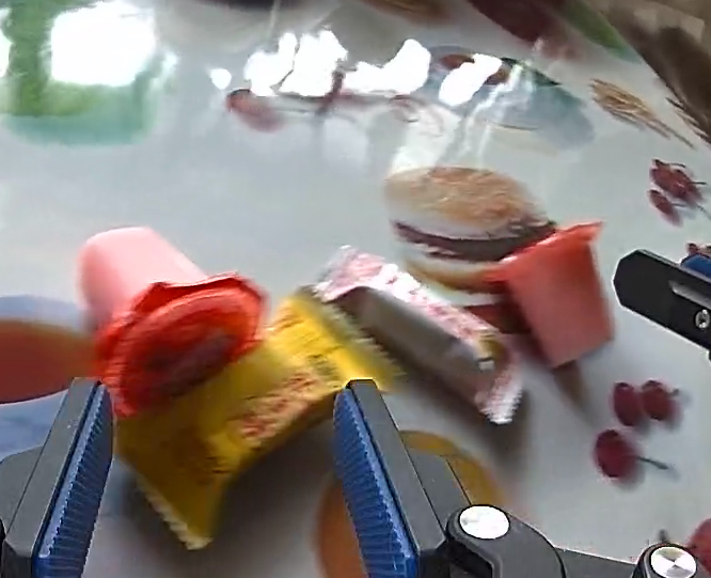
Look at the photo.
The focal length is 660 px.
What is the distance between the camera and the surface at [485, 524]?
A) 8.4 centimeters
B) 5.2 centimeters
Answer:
A) 8.4 centimeters
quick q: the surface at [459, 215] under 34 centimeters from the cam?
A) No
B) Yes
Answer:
B) Yes
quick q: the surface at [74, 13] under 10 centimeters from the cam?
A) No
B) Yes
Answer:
A) No
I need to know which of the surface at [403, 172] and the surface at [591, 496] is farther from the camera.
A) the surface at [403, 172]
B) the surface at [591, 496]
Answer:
A) the surface at [403, 172]
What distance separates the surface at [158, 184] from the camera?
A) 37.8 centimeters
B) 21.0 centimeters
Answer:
B) 21.0 centimeters
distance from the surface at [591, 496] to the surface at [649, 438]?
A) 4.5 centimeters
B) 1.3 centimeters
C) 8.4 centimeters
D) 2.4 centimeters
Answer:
A) 4.5 centimeters
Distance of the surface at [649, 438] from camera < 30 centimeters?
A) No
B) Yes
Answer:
B) Yes
